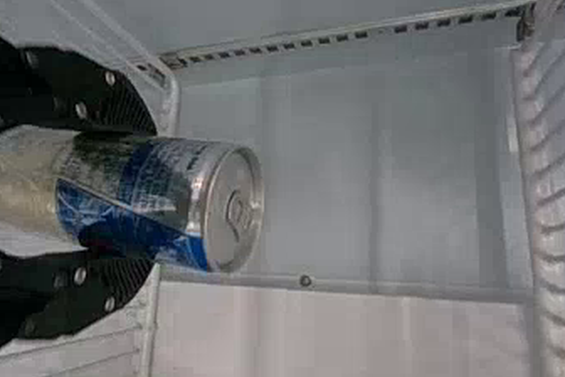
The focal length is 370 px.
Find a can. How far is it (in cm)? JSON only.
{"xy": [150, 197], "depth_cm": 13.5}
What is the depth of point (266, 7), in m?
0.253
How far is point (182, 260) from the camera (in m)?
0.136
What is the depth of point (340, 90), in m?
0.310
